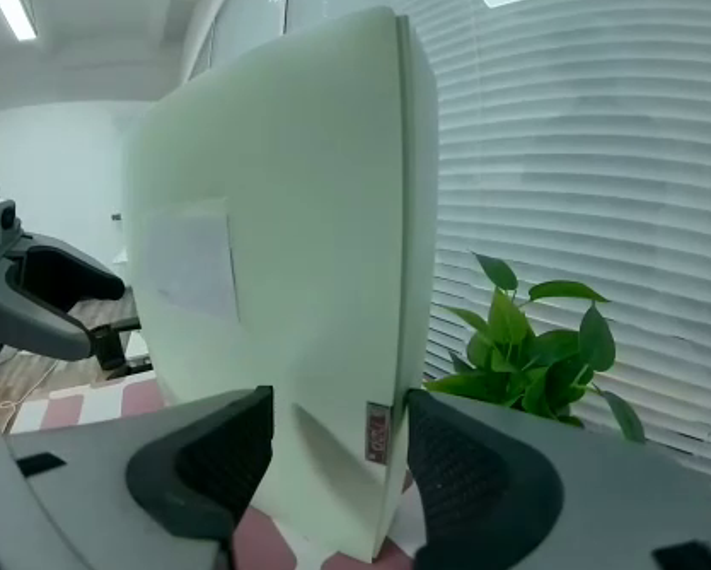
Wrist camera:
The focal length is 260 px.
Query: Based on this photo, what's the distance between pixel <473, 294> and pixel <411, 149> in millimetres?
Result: approx 335mm
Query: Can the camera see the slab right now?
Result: Yes.
